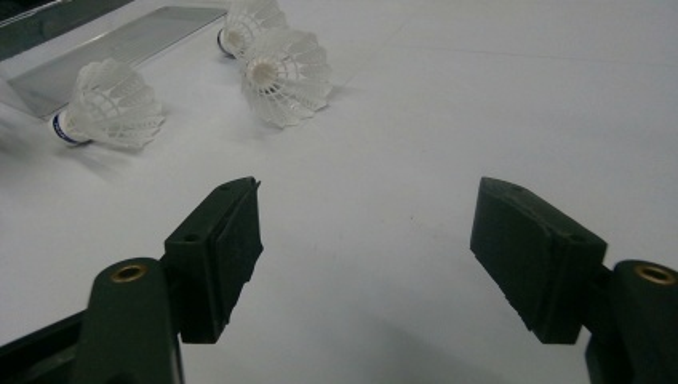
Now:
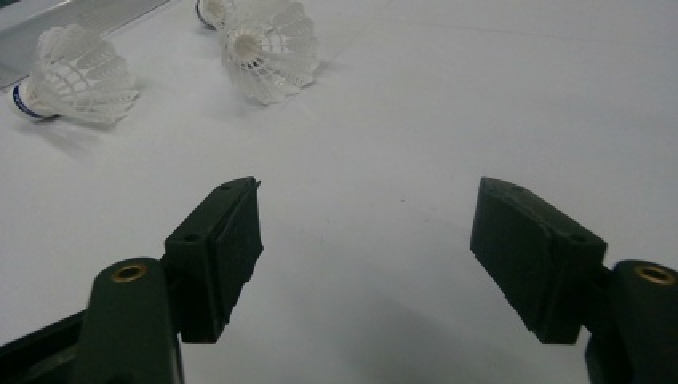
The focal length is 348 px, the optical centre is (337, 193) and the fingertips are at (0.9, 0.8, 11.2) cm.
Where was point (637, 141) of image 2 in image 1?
[640, 154]
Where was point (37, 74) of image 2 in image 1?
[76, 104]
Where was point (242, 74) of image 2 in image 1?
[260, 100]
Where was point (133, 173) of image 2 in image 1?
[158, 193]
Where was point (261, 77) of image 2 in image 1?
[277, 102]
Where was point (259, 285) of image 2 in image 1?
[267, 296]
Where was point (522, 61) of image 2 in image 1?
[528, 82]
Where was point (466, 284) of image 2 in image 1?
[470, 296]
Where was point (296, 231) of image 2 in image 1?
[306, 245]
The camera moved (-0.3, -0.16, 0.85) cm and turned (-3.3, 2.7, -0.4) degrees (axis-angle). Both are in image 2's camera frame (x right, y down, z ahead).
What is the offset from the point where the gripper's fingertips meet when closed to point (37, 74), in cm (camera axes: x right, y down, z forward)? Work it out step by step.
Match in image 1: (76, 104)
Lens distortion: small
Corrected for the turn = (76, 104) rotated by (3.3, -2.7, 0.4) degrees = (45, 76)
Disparity in x = 45 - 37 = 8 px, too small to triangulate
Estimated depth ≈ 21.1 cm
Right of the camera ≈ -18.4 cm
Down from the camera ≈ -7.3 cm
From the fingertips = (right, down, depth) - fingertips = (-18.4, -7.3, 21.1) - (0.9, 0.8, 11.2) = (-19.3, -8.1, 9.9) cm
If I closed now, would that point be between the fingertips? no
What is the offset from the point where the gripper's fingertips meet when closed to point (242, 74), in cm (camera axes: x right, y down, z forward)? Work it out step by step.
Match in image 1: (260, 100)
Lens distortion: small
Corrected for the turn = (260, 100) rotated by (3.3, -2.7, 0.4) degrees = (242, 76)
Disparity in y = 76 - 74 = 2 px, too small to triangulate
Estimated depth ≈ 21.6 cm
Right of the camera = (x - centre x) * depth / focal length = (242 - 337) * 21.6 / 348 = -5.9 cm
Down from the camera = (y - centre y) * depth / focal length = (74 - 193) * 21.6 / 348 = -7.4 cm
From the fingertips = (right, down, depth) - fingertips = (-5.9, -7.4, 21.6) - (0.9, 0.8, 11.2) = (-6.8, -8.2, 10.4) cm
If I closed now, would that point be between the fingertips? no
